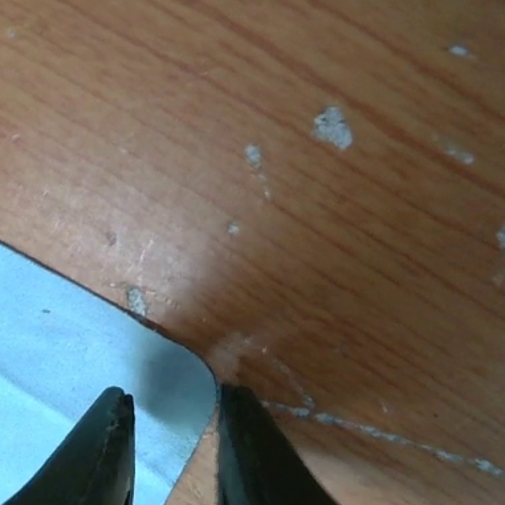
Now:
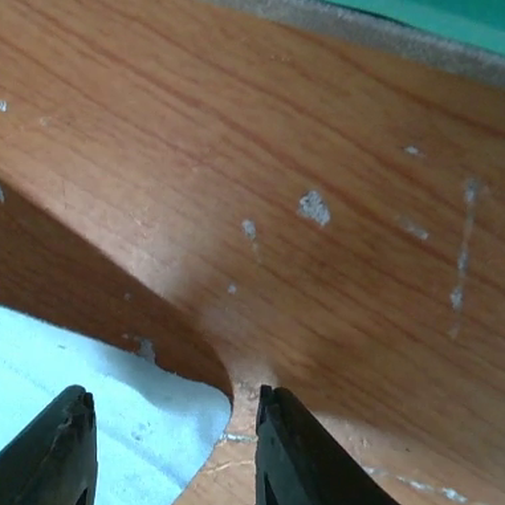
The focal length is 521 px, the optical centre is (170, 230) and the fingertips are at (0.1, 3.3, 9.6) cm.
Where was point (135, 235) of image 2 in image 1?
[120, 166]
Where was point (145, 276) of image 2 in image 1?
[132, 215]
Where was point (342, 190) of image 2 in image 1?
[368, 104]
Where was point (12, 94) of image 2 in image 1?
out of view
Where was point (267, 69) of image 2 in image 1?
out of view
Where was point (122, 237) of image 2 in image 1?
[105, 170]
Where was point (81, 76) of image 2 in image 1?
out of view
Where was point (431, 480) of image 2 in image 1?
[461, 449]
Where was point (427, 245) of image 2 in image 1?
[471, 172]
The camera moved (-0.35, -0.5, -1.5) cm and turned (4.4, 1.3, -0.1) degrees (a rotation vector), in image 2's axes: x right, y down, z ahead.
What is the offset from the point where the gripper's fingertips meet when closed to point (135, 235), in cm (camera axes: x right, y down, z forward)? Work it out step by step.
Same point in image 1: (120, 166)
Lens distortion: small
With the camera's turn undone = (120, 166) rotated by (-4.4, -1.3, 0.1) degrees = (108, 206)
Parallax in y = 206 - 235 = -29 px
Pixels from centre = 206 - 230 = -24 px
Depth = (focal length * move down - pixels from centre * move ahead) / parallax = (521 * (-0.5) - (-24) * (-1.5)) / (-29) = (-260.5 - 36) / (-29) = -296.5 / (-29) = 10.2 cm
Right of the camera = (x - centre x) * depth / focal length = (135 - 170) * 10.2 / 521 = -0.7 cm
Down from the camera = (y - centre y) * depth / focal length = (235 - 230) * 10.2 / 521 = 0.1 cm
From the fingertips = (right, down, depth) - fingertips = (-0.7, 0.1, 10.2) - (0.1, 3.3, 9.6) = (-0.8, -3.2, 0.6) cm
Is that point where the fingertips would close? no
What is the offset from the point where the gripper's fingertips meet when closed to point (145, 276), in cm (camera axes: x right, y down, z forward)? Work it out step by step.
Same point in image 1: (132, 215)
Lens distortion: small
With the camera's turn undone = (132, 215) rotated by (-4.4, -1.3, 0.1) degrees = (120, 255)
Parallax in x = 120 - 145 = -25 px
Pixels from centre = 120 - 170 = -50 px
Depth = (focal length * move right - pixels from centre * move ahead) / parallax = (521 * (-0.35) - (-50) * (-1.5)) / (-25) = (-182.35 - 75) / (-25) = -257.35 / (-25) = 10.3 cm
Right of the camera = (x - centre x) * depth / focal length = (145 - 170) * 10.3 / 521 = -0.5 cm
Down from the camera = (y - centre y) * depth / focal length = (276 - 230) * 10.3 / 521 = 0.9 cm
From the fingertips = (right, down, depth) - fingertips = (-0.5, 0.9, 10.3) - (0.1, 3.3, 9.6) = (-0.6, -2.4, 0.7) cm
Is that point where the fingertips would close? no
